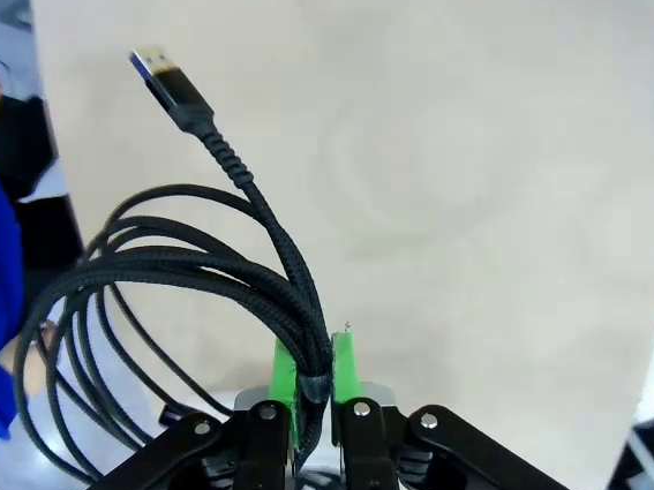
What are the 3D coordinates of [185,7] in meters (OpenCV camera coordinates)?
(-0.112, -0.192, 0.285)

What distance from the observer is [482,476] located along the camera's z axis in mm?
80

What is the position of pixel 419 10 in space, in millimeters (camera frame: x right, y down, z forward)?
(72, -181, 284)

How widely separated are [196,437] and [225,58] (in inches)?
11.40

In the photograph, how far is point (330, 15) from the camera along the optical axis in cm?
28.8

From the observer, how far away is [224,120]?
0.317 metres

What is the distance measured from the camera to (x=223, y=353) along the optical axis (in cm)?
39.3

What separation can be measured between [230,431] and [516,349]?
1.186 feet

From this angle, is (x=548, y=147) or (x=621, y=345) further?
(x=621, y=345)

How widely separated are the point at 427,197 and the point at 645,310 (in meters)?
0.294

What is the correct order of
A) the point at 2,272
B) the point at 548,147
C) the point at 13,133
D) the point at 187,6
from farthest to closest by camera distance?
1. the point at 13,133
2. the point at 2,272
3. the point at 548,147
4. the point at 187,6

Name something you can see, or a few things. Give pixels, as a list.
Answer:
- usb plug (168, 80)
- coiled black braided cable (180, 270)

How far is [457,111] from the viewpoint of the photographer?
310 mm

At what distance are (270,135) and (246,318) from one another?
16.8cm

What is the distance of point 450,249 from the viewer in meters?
0.349

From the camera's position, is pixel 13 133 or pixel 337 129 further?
pixel 13 133

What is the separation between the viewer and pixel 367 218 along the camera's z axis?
342 mm

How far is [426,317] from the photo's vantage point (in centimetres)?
37.2
